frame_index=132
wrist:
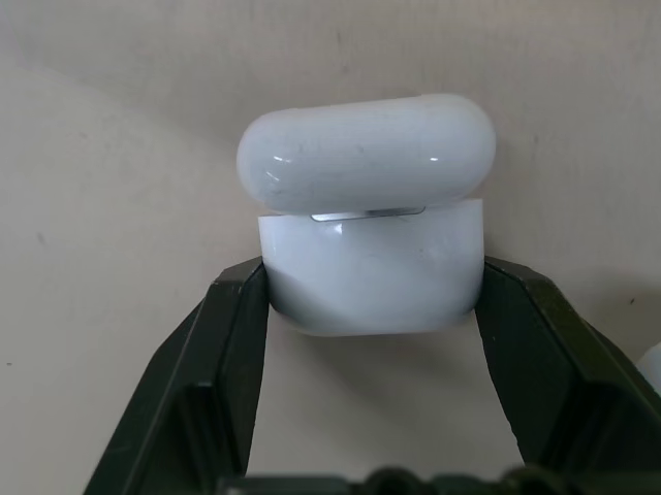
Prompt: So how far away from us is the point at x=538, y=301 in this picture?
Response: 7.2 centimetres.

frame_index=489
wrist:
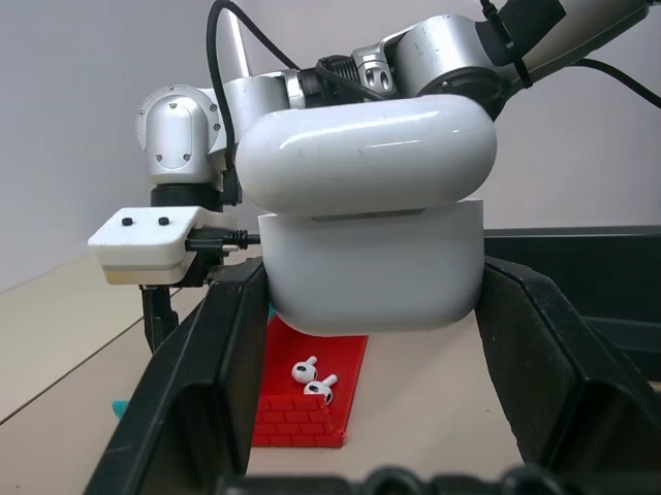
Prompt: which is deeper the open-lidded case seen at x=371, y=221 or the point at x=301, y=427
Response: The point at x=301, y=427.

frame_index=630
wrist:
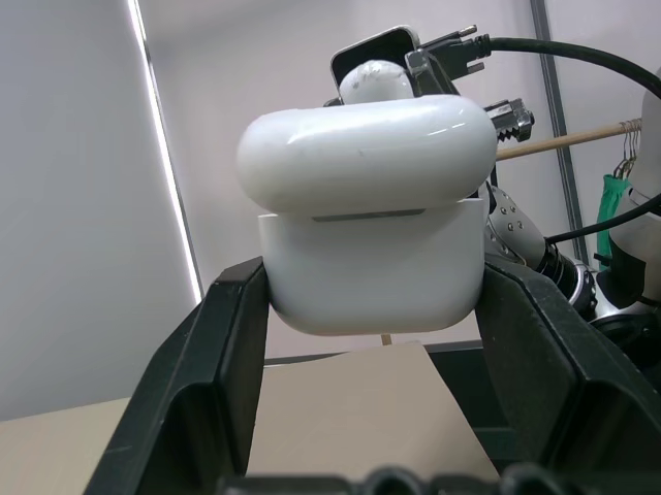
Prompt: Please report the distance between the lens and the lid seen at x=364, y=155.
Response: 7.2 centimetres.

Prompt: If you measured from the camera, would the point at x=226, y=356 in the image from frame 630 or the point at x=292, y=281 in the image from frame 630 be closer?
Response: The point at x=226, y=356 in the image from frame 630.

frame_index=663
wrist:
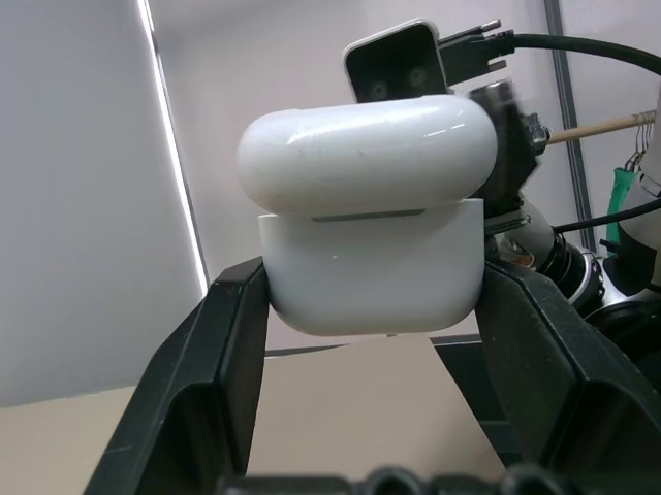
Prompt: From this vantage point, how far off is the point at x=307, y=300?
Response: 9.1 centimetres.

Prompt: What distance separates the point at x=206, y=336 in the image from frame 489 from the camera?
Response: 6.6 centimetres.

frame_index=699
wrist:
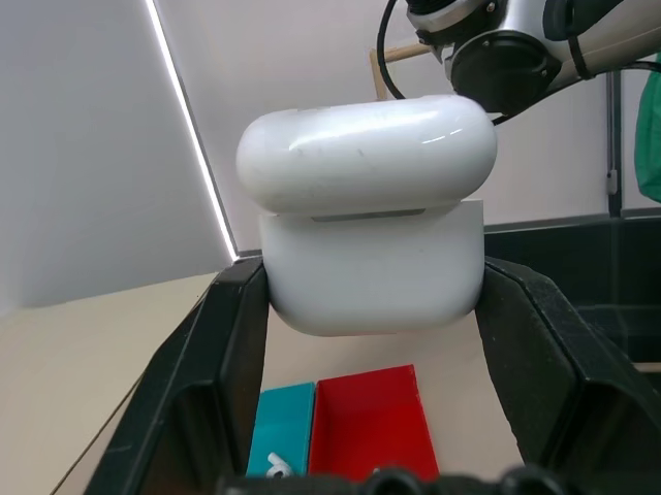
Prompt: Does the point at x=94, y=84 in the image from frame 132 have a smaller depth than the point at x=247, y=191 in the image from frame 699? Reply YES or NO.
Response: NO.

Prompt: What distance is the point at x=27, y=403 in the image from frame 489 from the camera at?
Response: 33.3 centimetres.

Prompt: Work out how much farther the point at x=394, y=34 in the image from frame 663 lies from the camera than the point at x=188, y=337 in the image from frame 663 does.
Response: 10.4 centimetres.

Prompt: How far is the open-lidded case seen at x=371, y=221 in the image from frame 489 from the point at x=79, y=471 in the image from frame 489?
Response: 26.0 centimetres.

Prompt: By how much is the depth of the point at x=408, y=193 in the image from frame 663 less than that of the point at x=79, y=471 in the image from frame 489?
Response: 16.3 centimetres.

